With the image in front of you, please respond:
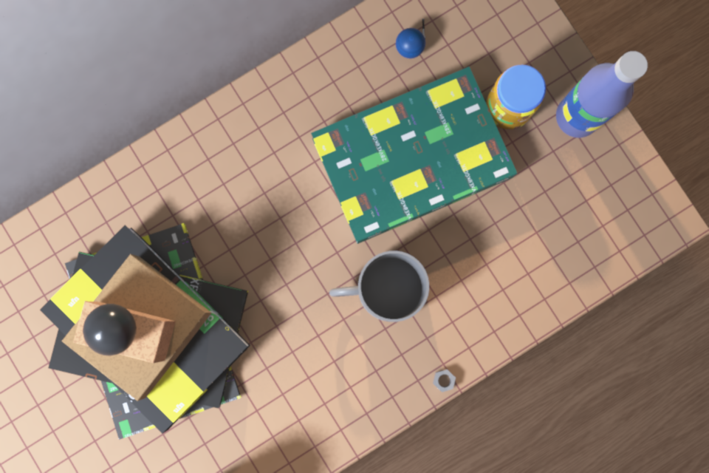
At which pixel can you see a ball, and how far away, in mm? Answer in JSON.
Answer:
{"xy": [410, 43], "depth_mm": 1127}

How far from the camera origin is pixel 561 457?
1826 millimetres

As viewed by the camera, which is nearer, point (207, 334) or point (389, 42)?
point (207, 334)

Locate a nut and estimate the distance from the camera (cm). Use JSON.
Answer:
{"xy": [451, 380], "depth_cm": 111.0}

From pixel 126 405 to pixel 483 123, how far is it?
0.58 m

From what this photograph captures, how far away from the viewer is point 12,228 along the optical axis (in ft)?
3.75

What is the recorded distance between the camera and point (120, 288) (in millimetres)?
1039

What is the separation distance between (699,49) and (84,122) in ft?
4.30

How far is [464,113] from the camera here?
3.677ft

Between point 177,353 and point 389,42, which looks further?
point 389,42

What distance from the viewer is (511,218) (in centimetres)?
114.4

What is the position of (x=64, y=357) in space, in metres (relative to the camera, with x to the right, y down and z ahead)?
(-0.370, 0.154, 1.104)

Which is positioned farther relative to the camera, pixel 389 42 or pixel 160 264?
pixel 389 42

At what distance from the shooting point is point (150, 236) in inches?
44.57

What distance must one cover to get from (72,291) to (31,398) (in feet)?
0.53

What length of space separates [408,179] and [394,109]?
0.09 m

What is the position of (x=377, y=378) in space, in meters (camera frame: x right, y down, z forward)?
(0.030, 0.184, 1.124)

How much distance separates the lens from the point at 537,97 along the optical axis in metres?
1.06

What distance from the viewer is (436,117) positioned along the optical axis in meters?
1.12
